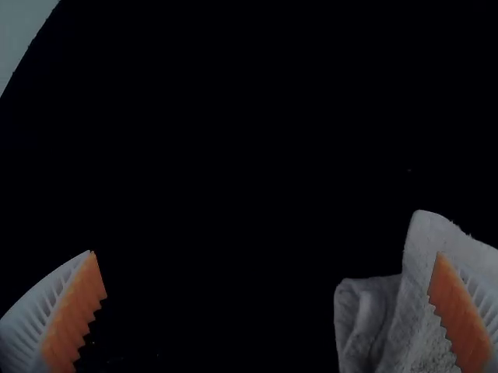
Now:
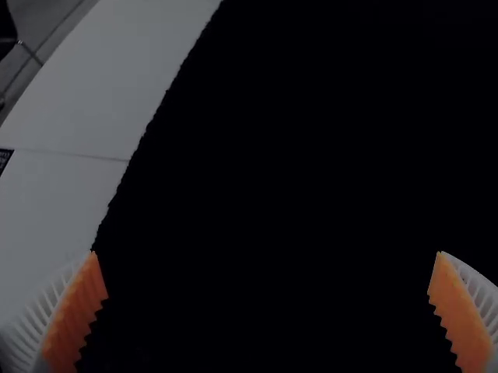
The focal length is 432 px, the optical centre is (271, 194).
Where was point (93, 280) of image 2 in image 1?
on the gripper
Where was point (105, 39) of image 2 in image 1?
out of view
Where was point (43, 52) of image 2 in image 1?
out of view
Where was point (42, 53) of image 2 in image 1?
out of view
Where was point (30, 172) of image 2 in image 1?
out of view
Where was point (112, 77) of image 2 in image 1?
out of view
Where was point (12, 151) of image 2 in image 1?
out of view
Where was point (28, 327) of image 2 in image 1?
on the gripper
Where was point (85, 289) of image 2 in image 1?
on the gripper
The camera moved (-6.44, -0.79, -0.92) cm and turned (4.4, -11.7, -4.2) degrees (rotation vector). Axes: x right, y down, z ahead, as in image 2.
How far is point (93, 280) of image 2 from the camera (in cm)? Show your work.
Match in image 1: it moves with the camera, so can't triangulate
Estimated depth ≈ 11.5 cm
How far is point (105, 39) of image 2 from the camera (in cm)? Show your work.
Match in image 1: out of view, so can't triangulate
Estimated depth ≈ 43.8 cm
